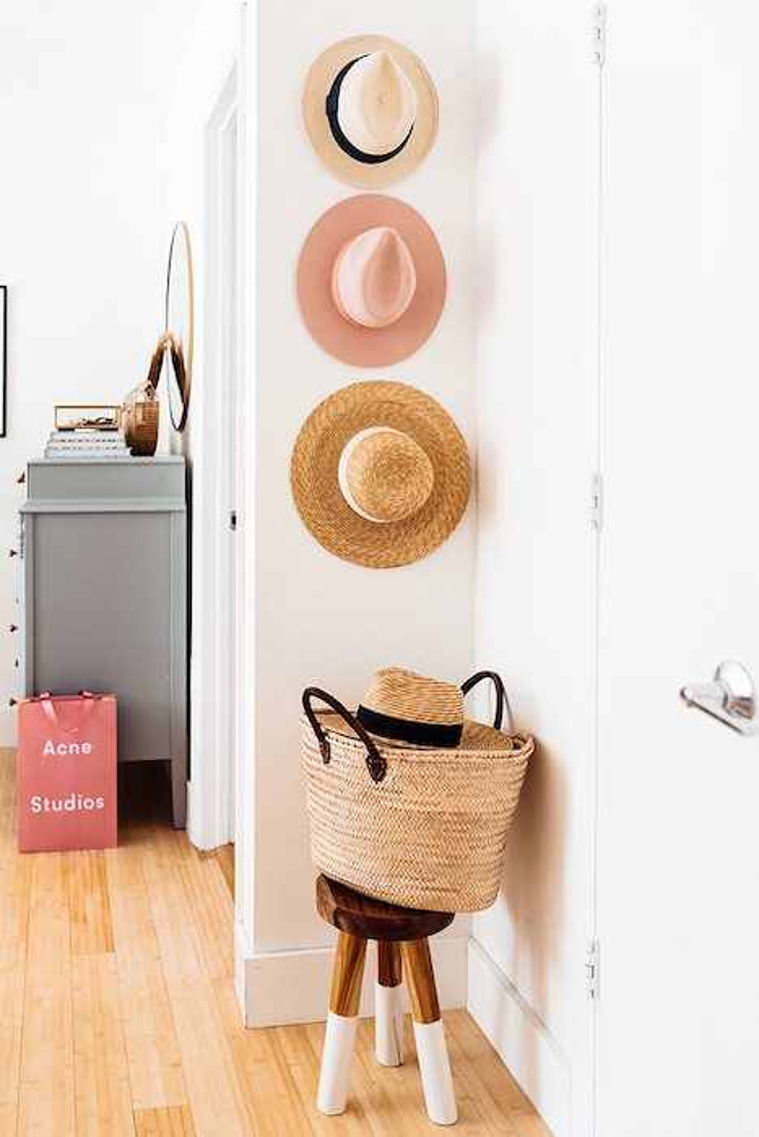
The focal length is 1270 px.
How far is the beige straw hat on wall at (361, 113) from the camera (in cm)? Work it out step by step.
Endpoints: (371, 36), (371, 190)
Real span ≈ 31.0 cm
Span in the image = 190 - 36 = 154 px
Depth = focal length · real span / span in the image = 1270 · 31.0 / 154 = 255.6 cm
